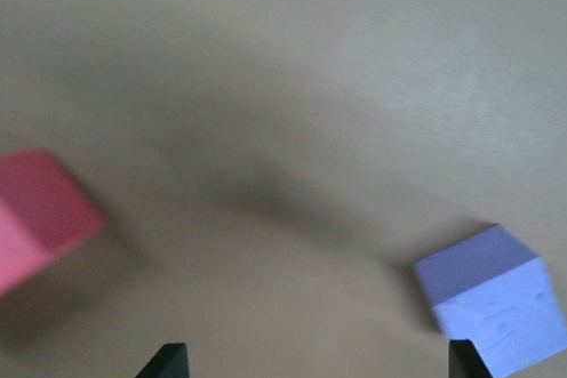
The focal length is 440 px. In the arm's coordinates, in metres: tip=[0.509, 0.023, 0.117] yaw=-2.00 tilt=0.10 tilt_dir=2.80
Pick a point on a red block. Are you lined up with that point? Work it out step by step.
Red block: at (38, 215)
Where the gripper would land: (328, 240)
Gap right in the picture ≈ -0.154 m
Gap up in the picture ≈ 0.029 m
Picture right, in the arm's axes = (cos(yaw), sin(yaw)) = (cos(-2.00), sin(-2.00)) = (-0.416, -0.909)
Picture up, in the arm's axes = (-sin(yaw), cos(yaw)) = (0.909, -0.416)
Move = gap right * picture right + gap up * picture up = -0.154 * (-0.416, -0.909) + 0.029 * (0.909, -0.416) = (0.090, 0.128) m
Target = tip + move = (0.509, 0.023) + (0.090, 0.128) = (0.599, 0.151) m
Distance to move = sqrt(0.090^2 + 0.128^2) = 0.156 m
Lined up (within 0.02 m)? 0.156 >= 0.02, so no
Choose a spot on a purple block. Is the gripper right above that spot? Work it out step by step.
Purple block: at (487, 286)
Where the gripper would land: (328, 240)
Gap right in the picture ≈ 0.083 m
Gap up in the picture ≈ -0.005 m
Picture right, in the arm's axes = (cos(yaw), sin(yaw)) = (cos(-2.00), sin(-2.00)) = (-0.416, -0.909)
Picture up, in the arm's axes = (-sin(yaw), cos(yaw)) = (0.909, -0.416)
Move = gap right * picture right + gap up * picture up = 0.083 * (-0.416, -0.909) + (-0.005) * (0.909, -0.416) = (-0.039, -0.073) m
Target = tip + move = (0.509, 0.023) + (-0.039, -0.073) = (0.470, -0.050) m
Distance to move = sqrt((-0.039)^2 + (-0.073)^2) = 0.083 m
Lined up (within 0.02 m)? 0.083 >= 0.02, so no
